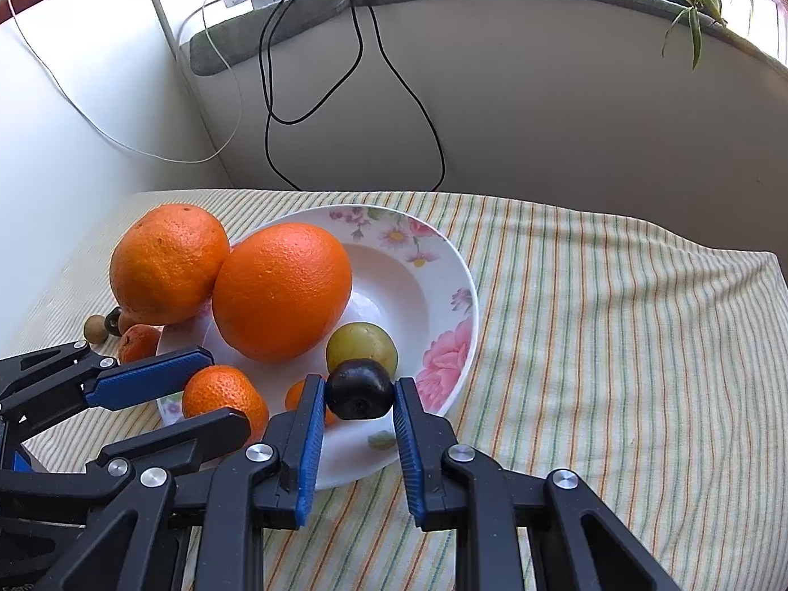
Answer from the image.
the tangerine at (285, 282) to the green fruit at (354, 341) straight line: 40 mm
breadth of the tangerine at (285, 282): 62 mm
the floral white plate depth from viewpoint: 188 mm
